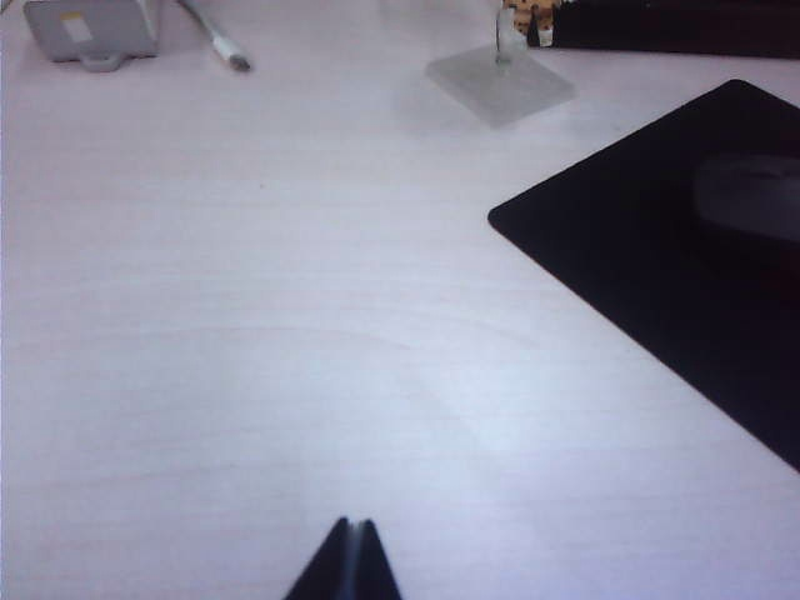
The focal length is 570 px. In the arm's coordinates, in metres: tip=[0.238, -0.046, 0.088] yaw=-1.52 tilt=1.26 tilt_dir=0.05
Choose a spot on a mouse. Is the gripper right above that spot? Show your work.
Mouse: pixel (745, 193)
Where the gripper would land: below the picture
Offset right in the picture: about 0.147 m
Offset up in the picture: about 0.161 m
Picture right, in the arm's axes = (cos(yaw), sin(yaw)) = (cos(-1.52), sin(-1.52)) = (0.051, -0.999)
Picture up, in the arm's axes = (-sin(yaw), cos(yaw)) = (0.999, 0.051)
Move = offset right * picture right + offset up * picture up = 0.147 * (0.051, -0.999) + 0.161 * (0.999, 0.051) = (0.168, -0.139) m
New position = tip + move = (0.238, -0.046) + (0.168, -0.139) = (0.406, -0.185) m
Length of the move = sqrt(0.168^2 + (-0.139)^2) = 0.218 m
Lined up (within 0.02 m)? 0.218 >= 0.02, so no
